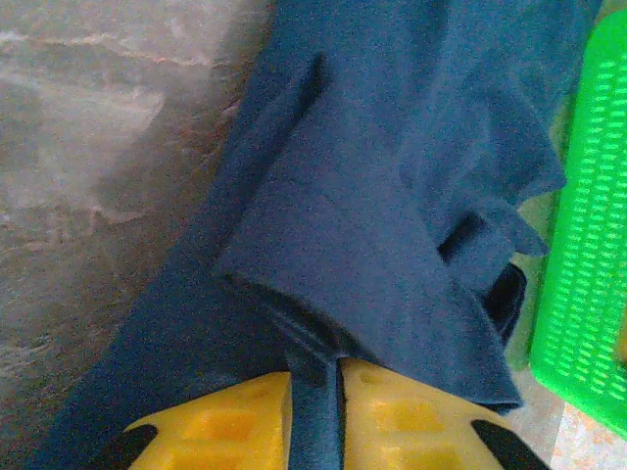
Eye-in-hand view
Determine whether pixel (118, 232) is located at a distance greater than 43 mm from the camera.
A: Yes
B: No
A
Pixel (257, 439) is how far from pixel (118, 232)?
A: 10 mm
B: 65 mm
C: 35 mm
D: 19 mm
B
How far does pixel (421, 64) lie from the point of view of this shot?
A: 145 mm
B: 1277 mm
C: 618 mm
D: 300 mm
A
closer to camera: pixel (604, 422) or pixel (173, 36)?
A: pixel (604, 422)
B: pixel (173, 36)
B
If I'm looking through this camera, how far away is pixel (257, 439)?
A: 35 mm
B: 60 mm
B
